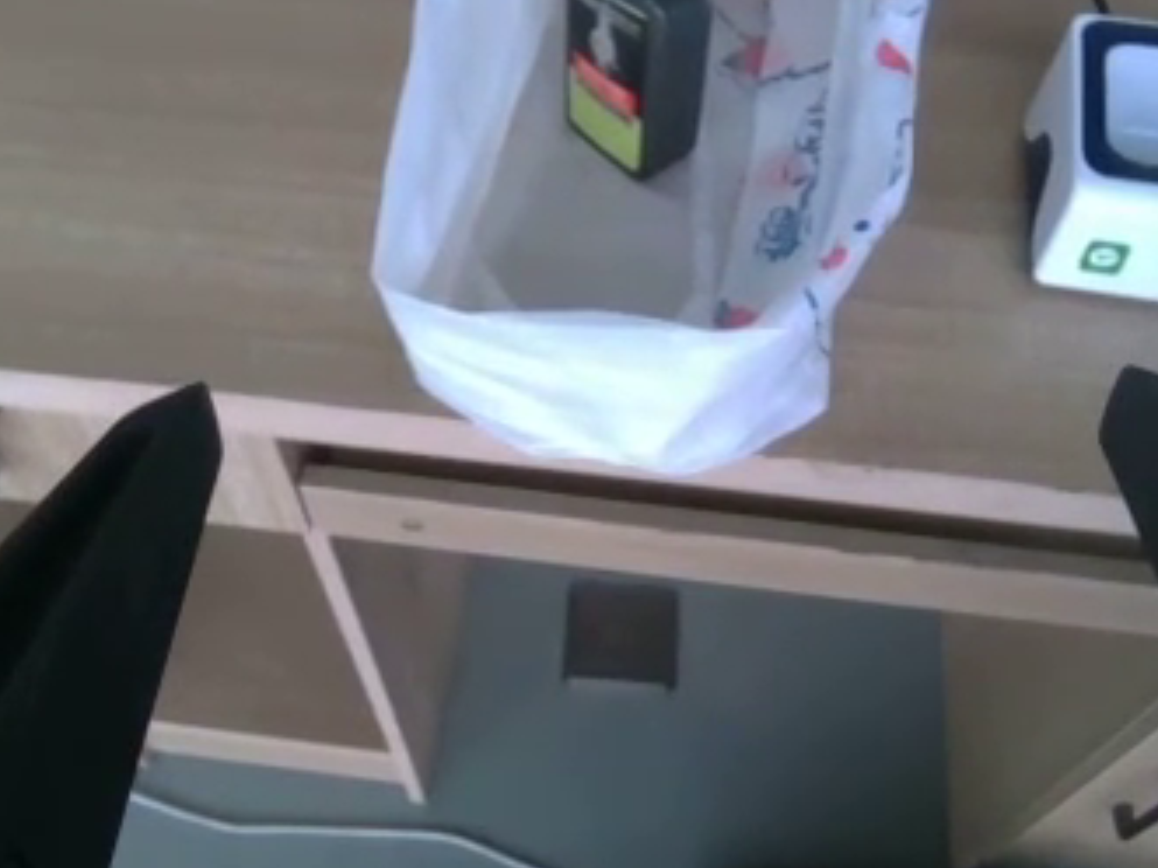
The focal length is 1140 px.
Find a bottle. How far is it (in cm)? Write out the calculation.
Location: (638, 8)
Edges: (568, 14), (708, 14)
Span in the image = 708 − 568 = 140 px
Actual span ≈ 6.2 cm
Distance from the camera = focal length × actual span / span in the image = 1140 × 6.2 / 140 = 50.5 cm
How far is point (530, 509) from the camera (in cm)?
55.3
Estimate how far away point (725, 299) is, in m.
0.495
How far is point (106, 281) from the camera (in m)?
0.500
